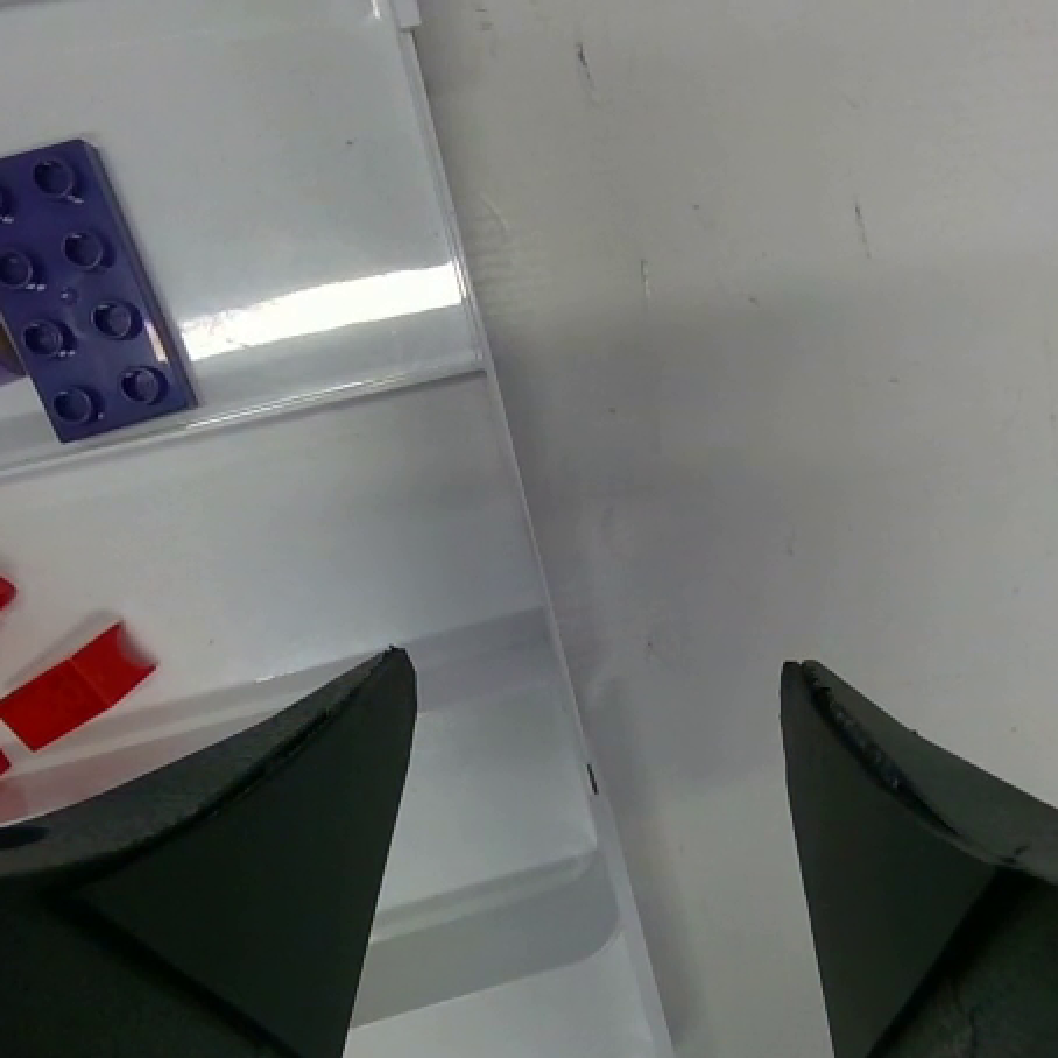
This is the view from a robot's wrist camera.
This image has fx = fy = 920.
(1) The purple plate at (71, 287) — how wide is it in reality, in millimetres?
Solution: The breadth of the purple plate at (71, 287) is about 33 millimetres.
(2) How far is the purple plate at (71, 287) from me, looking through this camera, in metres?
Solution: The camera is separated from the purple plate at (71, 287) by 0.211 metres.
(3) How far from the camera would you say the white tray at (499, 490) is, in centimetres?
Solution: In this image, the depth of the white tray at (499, 490) is roughly 25.0 centimetres.
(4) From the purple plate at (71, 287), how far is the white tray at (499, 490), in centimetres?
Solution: In the real scene, the purple plate at (71, 287) and the white tray at (499, 490) are separated by 11.2 centimetres, point to point.
